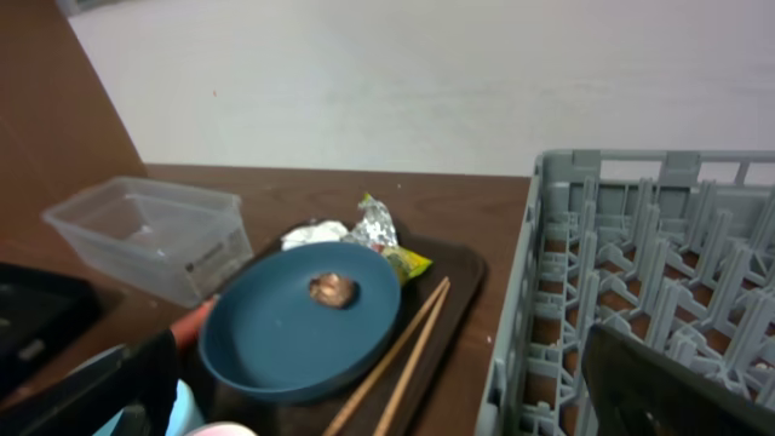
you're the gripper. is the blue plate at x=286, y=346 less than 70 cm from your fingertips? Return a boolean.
true
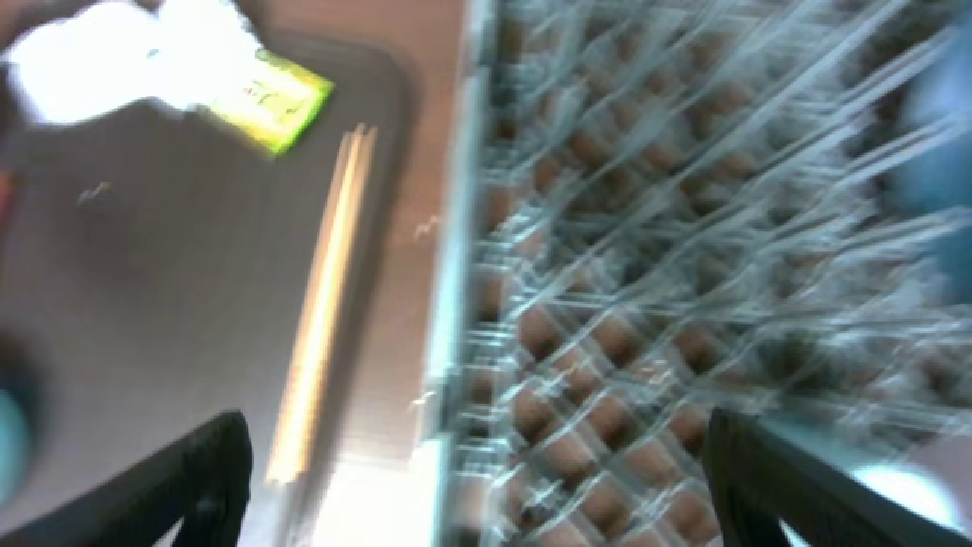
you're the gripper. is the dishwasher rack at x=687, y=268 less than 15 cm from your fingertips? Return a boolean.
false
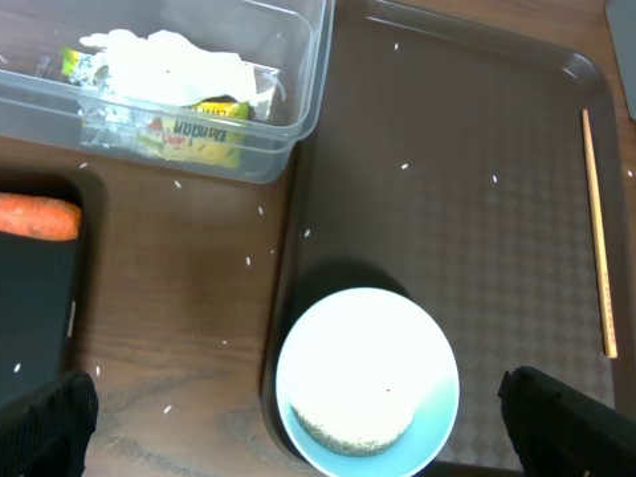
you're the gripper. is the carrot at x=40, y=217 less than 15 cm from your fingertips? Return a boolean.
false
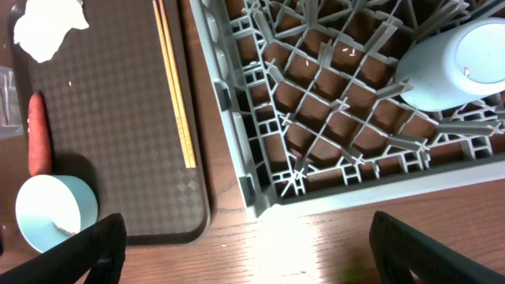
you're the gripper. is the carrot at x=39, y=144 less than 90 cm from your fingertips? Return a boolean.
true
